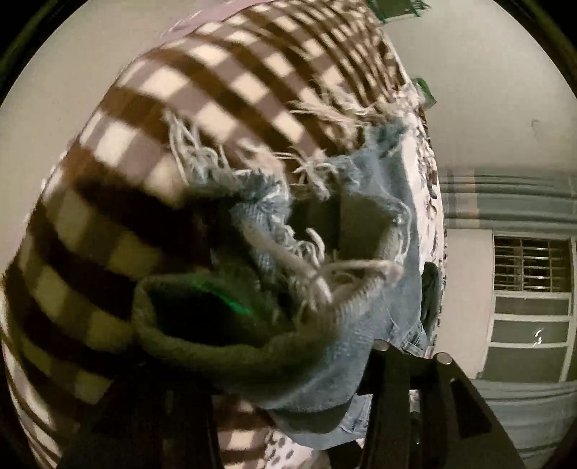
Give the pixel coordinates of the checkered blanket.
(202, 94)
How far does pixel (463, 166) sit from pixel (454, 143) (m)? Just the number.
0.31
